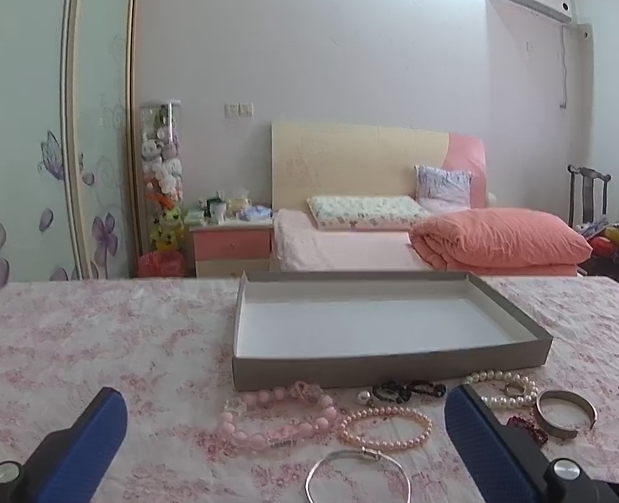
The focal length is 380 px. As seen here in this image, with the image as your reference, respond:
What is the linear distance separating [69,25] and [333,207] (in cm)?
163.7

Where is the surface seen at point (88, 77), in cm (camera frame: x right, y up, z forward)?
(-102.2, 85.1, 145.8)

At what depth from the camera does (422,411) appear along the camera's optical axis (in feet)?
0.94

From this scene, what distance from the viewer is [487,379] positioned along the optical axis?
32.7 cm

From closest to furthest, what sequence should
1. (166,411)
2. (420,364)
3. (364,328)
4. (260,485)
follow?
(260,485) → (166,411) → (420,364) → (364,328)

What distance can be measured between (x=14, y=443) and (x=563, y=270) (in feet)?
5.66

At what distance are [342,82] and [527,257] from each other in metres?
1.59

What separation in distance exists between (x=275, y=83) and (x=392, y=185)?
98.1 cm

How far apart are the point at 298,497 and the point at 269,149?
228.1cm

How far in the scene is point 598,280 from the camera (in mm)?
621

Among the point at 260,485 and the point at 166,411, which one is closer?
the point at 260,485

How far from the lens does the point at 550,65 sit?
7.911ft

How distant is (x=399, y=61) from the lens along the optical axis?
228.3 centimetres

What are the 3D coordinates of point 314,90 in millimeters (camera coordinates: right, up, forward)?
(41, 1019, 2267)

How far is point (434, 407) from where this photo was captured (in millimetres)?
292

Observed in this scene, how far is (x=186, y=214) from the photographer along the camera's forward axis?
2210 millimetres

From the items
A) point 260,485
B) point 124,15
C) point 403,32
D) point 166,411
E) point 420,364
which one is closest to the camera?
point 260,485

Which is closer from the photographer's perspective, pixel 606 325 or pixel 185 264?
pixel 606 325

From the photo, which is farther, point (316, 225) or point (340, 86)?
point (340, 86)

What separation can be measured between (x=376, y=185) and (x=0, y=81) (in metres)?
2.10

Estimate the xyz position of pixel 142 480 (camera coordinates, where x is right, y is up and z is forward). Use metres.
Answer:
(-0.109, -0.150, 0.202)

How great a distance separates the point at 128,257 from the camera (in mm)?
2114

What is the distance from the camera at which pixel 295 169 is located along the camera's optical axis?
2315 mm
